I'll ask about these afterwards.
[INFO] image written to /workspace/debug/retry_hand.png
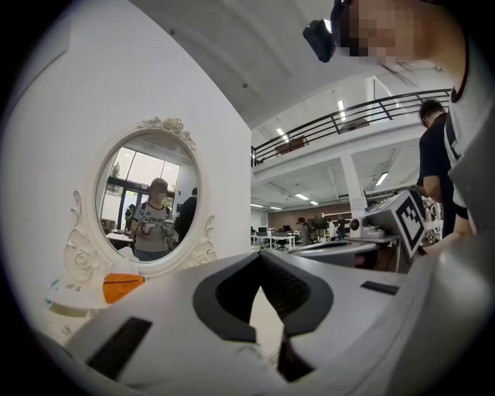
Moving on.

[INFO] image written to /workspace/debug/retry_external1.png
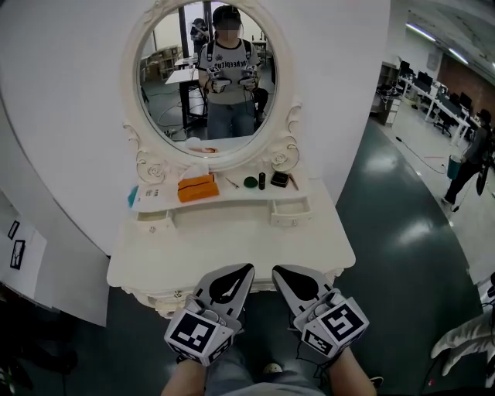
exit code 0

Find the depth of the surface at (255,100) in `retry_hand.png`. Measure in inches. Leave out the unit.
90.2
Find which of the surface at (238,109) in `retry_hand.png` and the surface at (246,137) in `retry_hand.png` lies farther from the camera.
surface at (238,109) in `retry_hand.png`
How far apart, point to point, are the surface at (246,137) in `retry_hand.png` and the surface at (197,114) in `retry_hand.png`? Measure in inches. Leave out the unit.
20.7
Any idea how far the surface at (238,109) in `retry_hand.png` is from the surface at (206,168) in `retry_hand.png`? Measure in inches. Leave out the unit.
108.8
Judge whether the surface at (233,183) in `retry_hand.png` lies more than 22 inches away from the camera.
Yes.
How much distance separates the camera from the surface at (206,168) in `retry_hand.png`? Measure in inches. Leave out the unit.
23.5
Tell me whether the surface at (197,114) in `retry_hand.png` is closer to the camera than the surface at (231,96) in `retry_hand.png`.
Yes.
